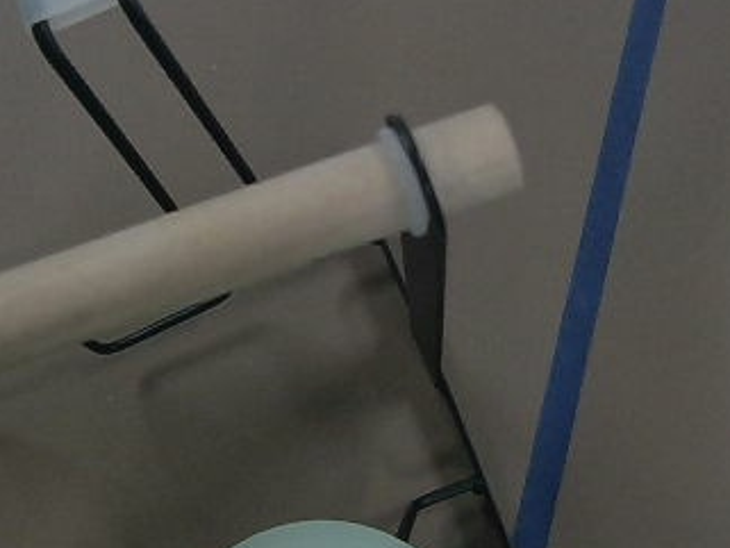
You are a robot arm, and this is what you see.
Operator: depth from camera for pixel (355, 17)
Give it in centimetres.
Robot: The picture puts pixel (355, 17) at a depth of 35.7 cm.
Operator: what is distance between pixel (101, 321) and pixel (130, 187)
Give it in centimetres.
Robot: distance from pixel (101, 321) to pixel (130, 187) is roughly 19.8 cm
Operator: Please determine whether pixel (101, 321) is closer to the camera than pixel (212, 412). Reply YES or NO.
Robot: YES
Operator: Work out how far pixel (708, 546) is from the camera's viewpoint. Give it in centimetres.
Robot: In this image, the depth of pixel (708, 546) is roughly 31.1 cm.
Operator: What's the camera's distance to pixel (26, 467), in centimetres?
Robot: The range from the camera to pixel (26, 467) is 32.2 cm.
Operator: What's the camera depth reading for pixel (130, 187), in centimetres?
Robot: The range from the camera to pixel (130, 187) is 34.3 cm.
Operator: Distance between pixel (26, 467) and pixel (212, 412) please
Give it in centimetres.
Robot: The vector from pixel (26, 467) to pixel (212, 412) has a length of 5.9 cm.
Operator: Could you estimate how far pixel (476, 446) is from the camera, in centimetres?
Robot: Pixel (476, 446) appears at a camera distance of 32.0 cm.
